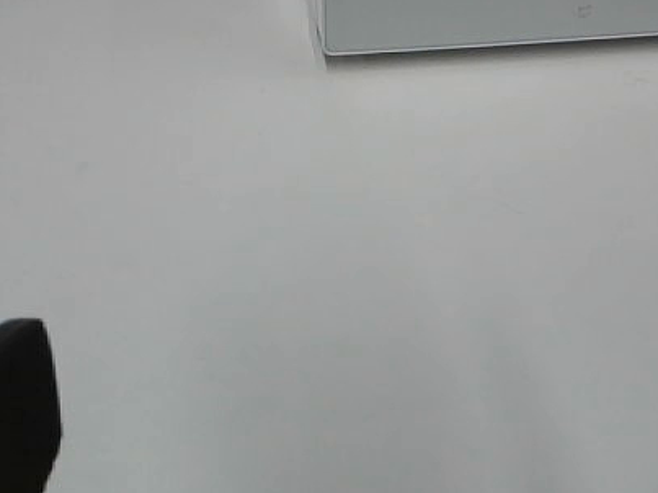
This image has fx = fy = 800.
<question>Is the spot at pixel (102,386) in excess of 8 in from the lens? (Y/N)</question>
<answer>Y</answer>
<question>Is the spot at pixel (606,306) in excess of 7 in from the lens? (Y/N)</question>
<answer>Y</answer>
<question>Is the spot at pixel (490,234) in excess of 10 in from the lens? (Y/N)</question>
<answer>Y</answer>
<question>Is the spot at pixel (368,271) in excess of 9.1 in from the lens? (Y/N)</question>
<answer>Y</answer>
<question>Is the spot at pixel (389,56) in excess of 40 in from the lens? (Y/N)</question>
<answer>N</answer>
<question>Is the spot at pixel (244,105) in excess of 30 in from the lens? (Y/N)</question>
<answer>N</answer>
